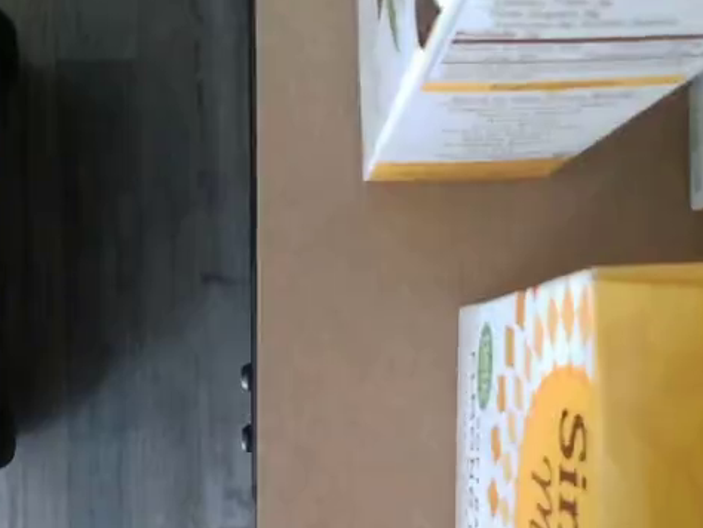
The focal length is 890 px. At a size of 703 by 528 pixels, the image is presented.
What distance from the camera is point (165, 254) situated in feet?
3.172

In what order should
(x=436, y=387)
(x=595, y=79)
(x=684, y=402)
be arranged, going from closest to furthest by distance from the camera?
1. (x=684, y=402)
2. (x=595, y=79)
3. (x=436, y=387)

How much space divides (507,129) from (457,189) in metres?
0.061

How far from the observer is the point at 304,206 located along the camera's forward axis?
0.828ft

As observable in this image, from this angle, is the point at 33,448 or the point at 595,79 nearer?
the point at 595,79

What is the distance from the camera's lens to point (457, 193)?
25.6cm

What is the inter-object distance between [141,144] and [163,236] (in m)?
0.102

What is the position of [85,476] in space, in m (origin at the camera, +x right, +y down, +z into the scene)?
(-0.282, 0.225, 0.937)

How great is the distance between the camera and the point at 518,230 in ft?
0.840

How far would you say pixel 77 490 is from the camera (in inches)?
36.82

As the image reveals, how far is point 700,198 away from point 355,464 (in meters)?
0.122

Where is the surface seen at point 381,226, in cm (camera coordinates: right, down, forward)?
(0.9, -1.1, 25.4)

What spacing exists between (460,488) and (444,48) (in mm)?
138

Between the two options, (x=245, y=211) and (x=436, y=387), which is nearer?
(x=436, y=387)

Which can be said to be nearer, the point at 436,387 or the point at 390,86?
the point at 390,86

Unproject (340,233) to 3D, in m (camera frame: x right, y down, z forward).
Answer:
(-0.003, -0.009, 0.252)

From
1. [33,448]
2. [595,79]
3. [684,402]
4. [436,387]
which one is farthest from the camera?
[33,448]

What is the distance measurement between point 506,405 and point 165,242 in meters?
0.827

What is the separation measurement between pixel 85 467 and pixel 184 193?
0.311 meters

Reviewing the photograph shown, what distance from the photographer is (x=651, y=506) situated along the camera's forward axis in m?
0.115

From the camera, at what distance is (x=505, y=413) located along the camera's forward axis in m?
0.177

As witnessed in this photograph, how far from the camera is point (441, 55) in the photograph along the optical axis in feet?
0.470

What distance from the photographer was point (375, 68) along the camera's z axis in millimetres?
203
